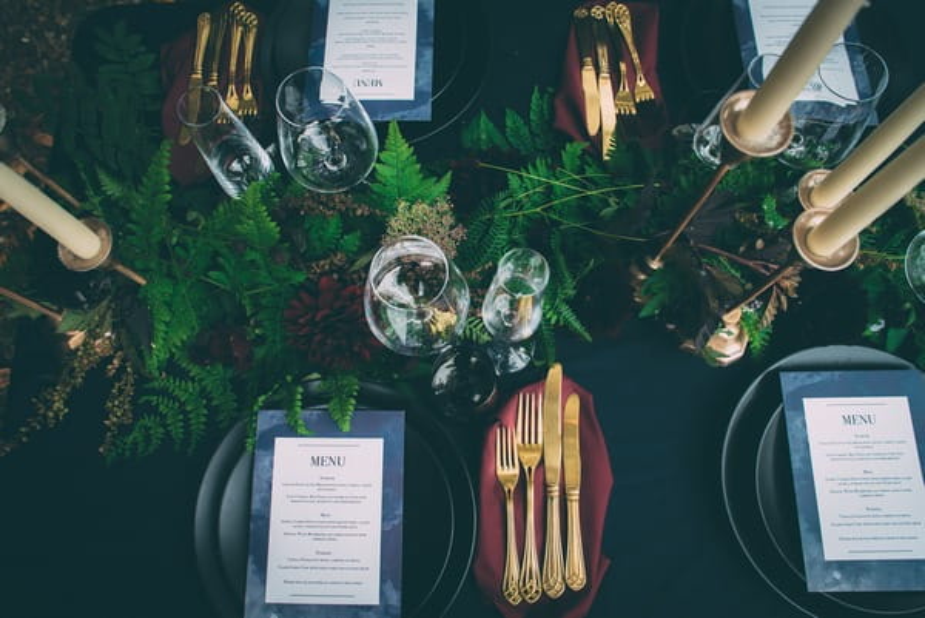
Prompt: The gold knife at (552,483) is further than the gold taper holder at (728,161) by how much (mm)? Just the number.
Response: 174

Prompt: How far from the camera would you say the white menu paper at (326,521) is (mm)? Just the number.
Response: 761

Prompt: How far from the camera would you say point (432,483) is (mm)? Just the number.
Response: 782

